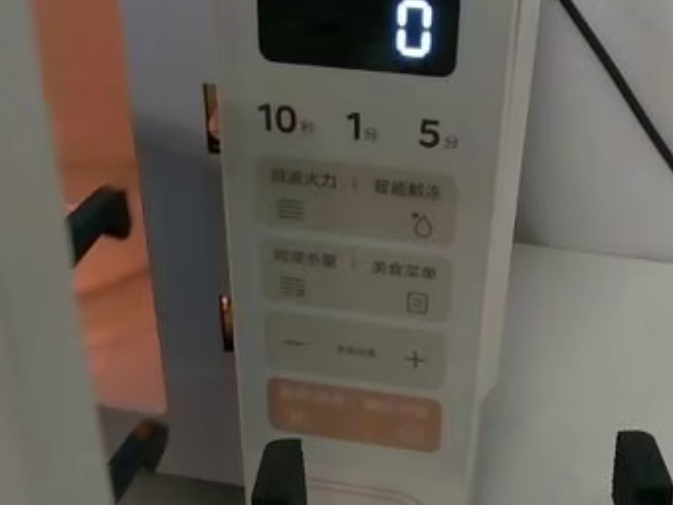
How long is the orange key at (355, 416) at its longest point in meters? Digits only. 0.060
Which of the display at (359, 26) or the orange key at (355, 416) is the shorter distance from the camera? display
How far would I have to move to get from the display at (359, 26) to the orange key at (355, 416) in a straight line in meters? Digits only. 0.134
